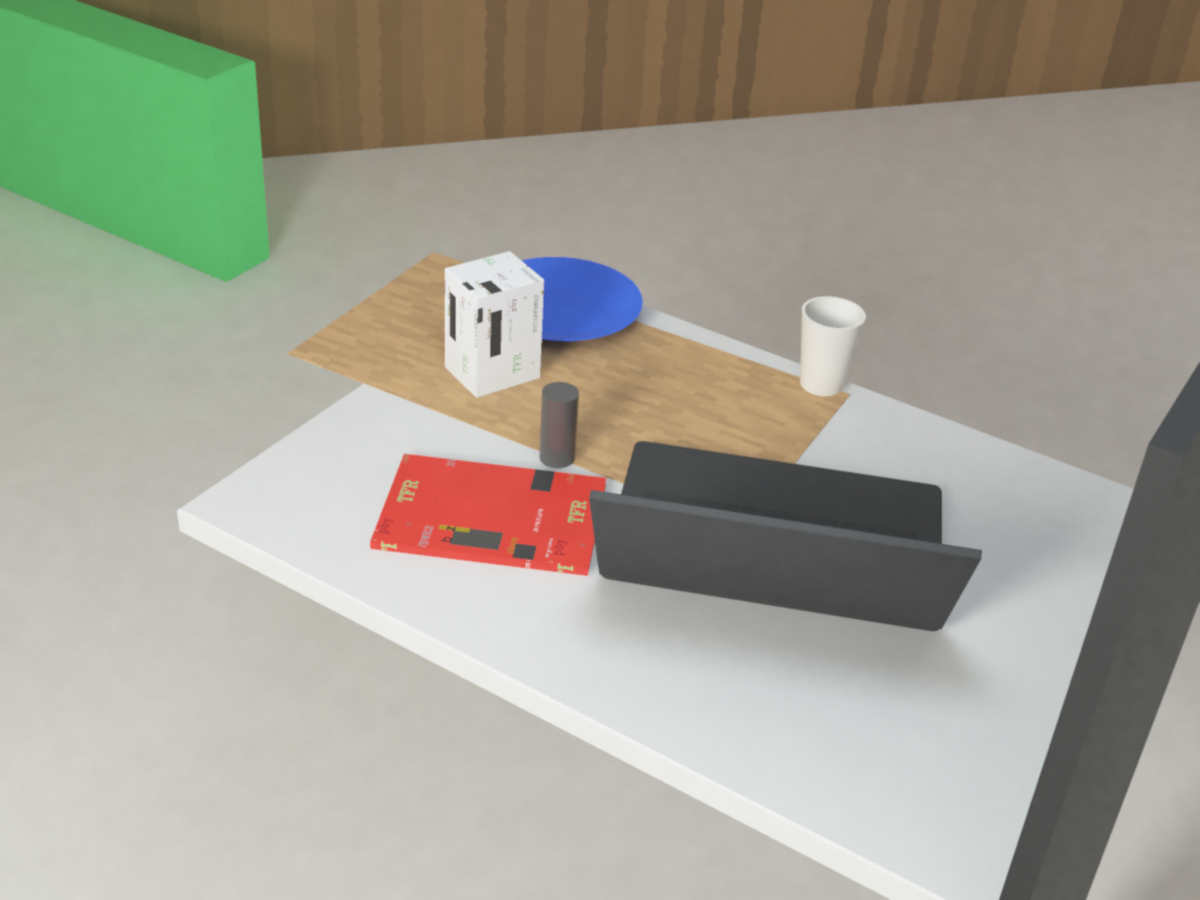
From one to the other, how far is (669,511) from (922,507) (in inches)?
15.09

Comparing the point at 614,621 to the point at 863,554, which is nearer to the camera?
the point at 863,554

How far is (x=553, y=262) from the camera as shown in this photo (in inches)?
72.58

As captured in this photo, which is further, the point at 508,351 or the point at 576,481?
the point at 508,351

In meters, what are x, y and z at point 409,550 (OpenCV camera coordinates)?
(-0.176, 0.093, 1.424)

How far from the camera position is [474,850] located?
220.6cm

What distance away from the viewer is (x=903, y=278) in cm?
363.6

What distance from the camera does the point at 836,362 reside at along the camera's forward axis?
1647 mm

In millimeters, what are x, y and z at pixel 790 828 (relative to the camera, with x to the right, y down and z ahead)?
(148, 293, 1197)

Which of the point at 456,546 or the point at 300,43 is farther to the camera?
the point at 300,43

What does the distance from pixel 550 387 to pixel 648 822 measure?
38.24 inches

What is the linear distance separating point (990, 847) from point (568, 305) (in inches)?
33.11

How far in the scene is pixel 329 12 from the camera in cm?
378.9

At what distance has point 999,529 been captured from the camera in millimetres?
1507

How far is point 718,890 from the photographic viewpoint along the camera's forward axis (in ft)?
7.132

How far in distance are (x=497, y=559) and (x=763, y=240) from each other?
2.459 metres

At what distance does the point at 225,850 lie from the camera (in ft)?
7.154

